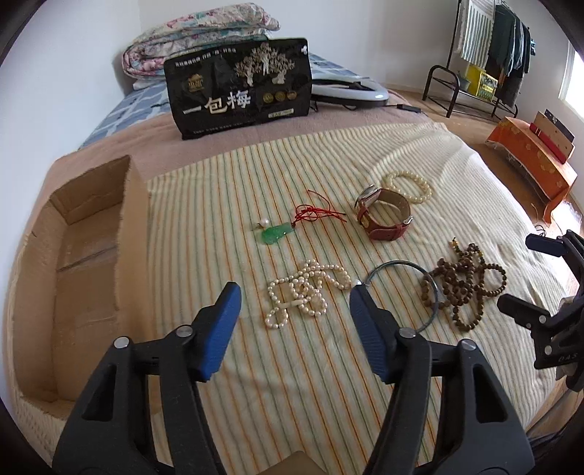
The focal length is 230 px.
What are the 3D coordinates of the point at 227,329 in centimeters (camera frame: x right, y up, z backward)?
(-2.9, -4.3, -9.0)

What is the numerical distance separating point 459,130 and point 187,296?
1.79 m

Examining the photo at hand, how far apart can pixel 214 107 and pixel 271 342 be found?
1.092ft

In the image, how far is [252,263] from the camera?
0.19 m

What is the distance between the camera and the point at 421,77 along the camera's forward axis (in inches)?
58.14

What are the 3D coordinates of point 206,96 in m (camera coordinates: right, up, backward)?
(-0.135, 0.209, -0.287)

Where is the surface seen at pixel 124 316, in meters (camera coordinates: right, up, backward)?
(-0.102, -0.053, -0.101)

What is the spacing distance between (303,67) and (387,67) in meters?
1.73

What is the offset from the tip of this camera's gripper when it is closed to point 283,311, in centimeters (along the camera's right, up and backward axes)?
(-0.7, -2.7, -3.3)

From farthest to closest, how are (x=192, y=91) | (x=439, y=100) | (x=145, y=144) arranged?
(x=439, y=100) > (x=145, y=144) > (x=192, y=91)

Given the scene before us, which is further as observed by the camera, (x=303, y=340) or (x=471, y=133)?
(x=471, y=133)

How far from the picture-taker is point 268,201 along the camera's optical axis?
23.3 cm

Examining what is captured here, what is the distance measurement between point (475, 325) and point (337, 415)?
148 millimetres

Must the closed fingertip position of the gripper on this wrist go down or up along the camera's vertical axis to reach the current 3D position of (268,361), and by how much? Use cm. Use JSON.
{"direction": "down", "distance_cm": 5.9}

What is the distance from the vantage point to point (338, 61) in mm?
1330

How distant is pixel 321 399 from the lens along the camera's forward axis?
123 millimetres

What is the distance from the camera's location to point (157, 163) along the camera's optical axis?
0.29 m

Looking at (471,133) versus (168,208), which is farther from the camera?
(471,133)

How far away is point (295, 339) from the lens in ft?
0.50

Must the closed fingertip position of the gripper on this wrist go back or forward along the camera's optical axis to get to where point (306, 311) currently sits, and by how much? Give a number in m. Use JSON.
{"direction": "forward", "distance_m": 0.032}

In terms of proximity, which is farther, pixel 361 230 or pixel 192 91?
pixel 192 91

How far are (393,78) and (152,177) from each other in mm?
2046

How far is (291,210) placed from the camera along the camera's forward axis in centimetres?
22.7

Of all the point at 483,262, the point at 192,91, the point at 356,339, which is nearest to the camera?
the point at 356,339

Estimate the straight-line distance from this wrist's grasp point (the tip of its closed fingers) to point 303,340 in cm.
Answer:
5.1

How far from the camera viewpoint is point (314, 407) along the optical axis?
120 millimetres

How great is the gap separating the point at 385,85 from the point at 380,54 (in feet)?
1.02
